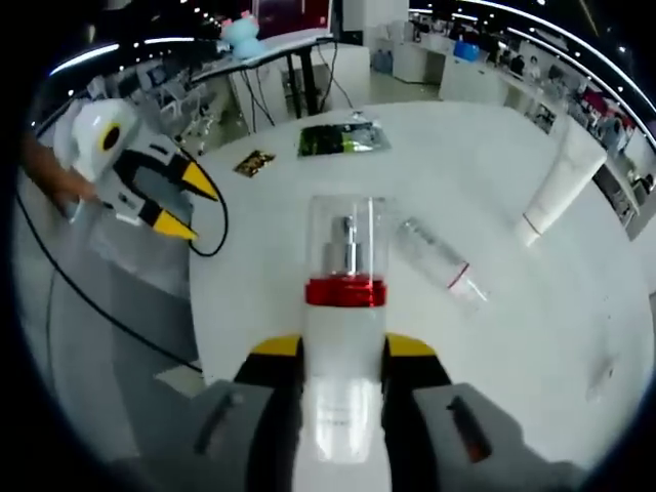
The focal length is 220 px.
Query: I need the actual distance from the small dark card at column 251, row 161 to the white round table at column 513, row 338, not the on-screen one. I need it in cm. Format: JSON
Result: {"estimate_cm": 46.5}
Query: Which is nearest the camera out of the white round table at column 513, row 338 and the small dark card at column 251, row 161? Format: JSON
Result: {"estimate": "white round table"}
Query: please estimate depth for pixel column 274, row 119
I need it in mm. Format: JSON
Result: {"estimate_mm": 1541}
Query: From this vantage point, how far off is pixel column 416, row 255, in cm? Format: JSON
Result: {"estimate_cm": 21.6}
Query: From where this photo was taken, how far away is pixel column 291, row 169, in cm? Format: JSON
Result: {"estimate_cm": 31.7}
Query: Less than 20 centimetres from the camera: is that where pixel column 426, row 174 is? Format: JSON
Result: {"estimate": false}
